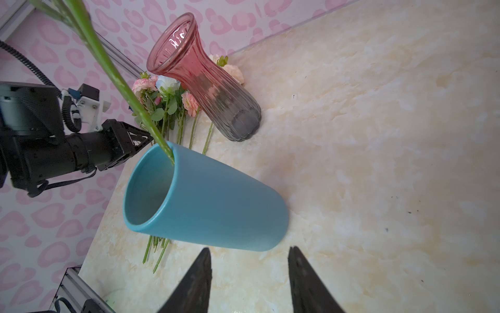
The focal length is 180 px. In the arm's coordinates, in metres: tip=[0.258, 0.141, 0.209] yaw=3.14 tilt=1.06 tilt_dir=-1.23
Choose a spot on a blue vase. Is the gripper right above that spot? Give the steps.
Blue vase: pixel (197, 201)
Where the gripper would land: (320, 256)
Error right in the image ≈ -0.049 m
Error up in the image ≈ 0.037 m
Image right, in the arm's axes = (cos(yaw), sin(yaw)) = (cos(3.14), sin(3.14)) = (-1.000, 0.002)
Image up, in the arm's axes = (-sin(yaw), cos(yaw)) = (-0.002, -1.000)
Move = error right × image right + error up × image up = -0.049 × (-1.000, 0.002) + 0.037 × (-0.002, -1.000) = (0.049, -0.037) m
Target = tip + move = (0.258, 0.141) + (0.049, -0.037) = (0.307, 0.104) m
Distance to move = √(0.049² + (-0.037)²) = 0.061 m
Lined up (within 0.02 m)? 0.061 ≥ 0.02, so no
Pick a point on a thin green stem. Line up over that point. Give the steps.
Thin green stem: pixel (205, 147)
Where the gripper would land: (320, 256)
Error right in the image ≈ -0.238 m
Error up in the image ≈ 0.239 m
Image right, in the arm's axes = (cos(yaw), sin(yaw)) = (cos(3.14), sin(3.14)) = (-1.000, 0.002)
Image up, in the arm's axes = (-sin(yaw), cos(yaw)) = (-0.002, -1.000)
Move = error right × image right + error up × image up = -0.238 × (-1.000, 0.002) + 0.239 × (-0.002, -1.000) = (0.238, -0.239) m
Target = tip + move = (0.258, 0.141) + (0.238, -0.239) = (0.496, -0.098) m
Distance to move = √(0.238² + (-0.239)²) = 0.337 m
Lined up to begin with (within 0.02 m)? 0.337 ≥ 0.02, so no
